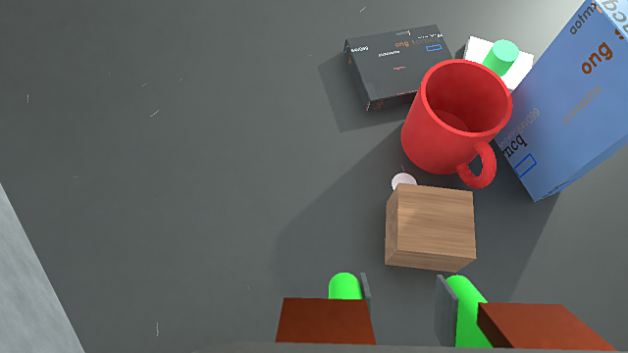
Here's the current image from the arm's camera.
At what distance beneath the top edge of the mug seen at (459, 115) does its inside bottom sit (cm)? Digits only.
6.5
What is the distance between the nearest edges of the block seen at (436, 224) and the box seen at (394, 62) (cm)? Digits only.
9.0
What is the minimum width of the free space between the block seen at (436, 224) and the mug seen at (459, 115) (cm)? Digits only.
1.2
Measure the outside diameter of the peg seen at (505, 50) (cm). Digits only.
2.5
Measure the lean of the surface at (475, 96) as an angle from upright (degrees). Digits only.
2
